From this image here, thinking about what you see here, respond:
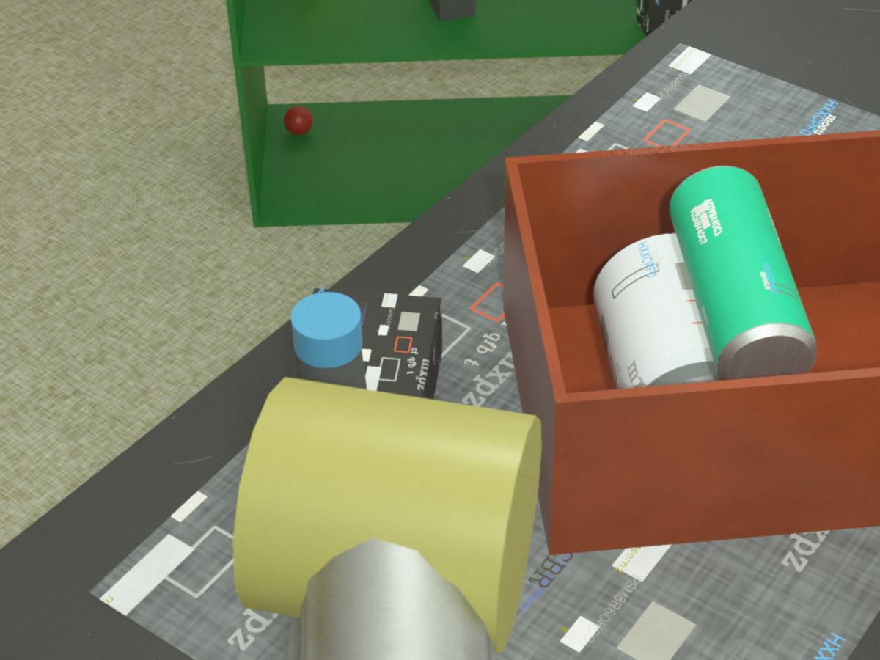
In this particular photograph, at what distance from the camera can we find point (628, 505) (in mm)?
900

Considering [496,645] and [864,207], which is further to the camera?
[864,207]

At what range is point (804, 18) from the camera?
130.0 centimetres

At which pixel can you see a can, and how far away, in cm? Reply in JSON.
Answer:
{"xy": [741, 276], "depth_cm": 88.3}

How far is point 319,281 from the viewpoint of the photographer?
226.0 cm

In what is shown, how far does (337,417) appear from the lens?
1.833ft

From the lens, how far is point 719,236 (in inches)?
35.75

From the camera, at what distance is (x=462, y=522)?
21.07 inches

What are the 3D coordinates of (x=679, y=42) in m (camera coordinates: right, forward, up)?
(0.182, 1.280, 0.219)

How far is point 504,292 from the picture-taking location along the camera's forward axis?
3.440 feet

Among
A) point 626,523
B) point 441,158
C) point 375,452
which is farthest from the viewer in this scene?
point 441,158

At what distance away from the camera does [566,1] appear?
224.2 centimetres

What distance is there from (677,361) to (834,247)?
0.631 feet

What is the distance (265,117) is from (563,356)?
1530mm

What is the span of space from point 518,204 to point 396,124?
1.57 m

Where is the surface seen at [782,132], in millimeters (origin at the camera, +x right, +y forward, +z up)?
(243, 1195, 140)

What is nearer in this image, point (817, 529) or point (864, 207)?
point (817, 529)

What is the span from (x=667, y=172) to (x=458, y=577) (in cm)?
50.7
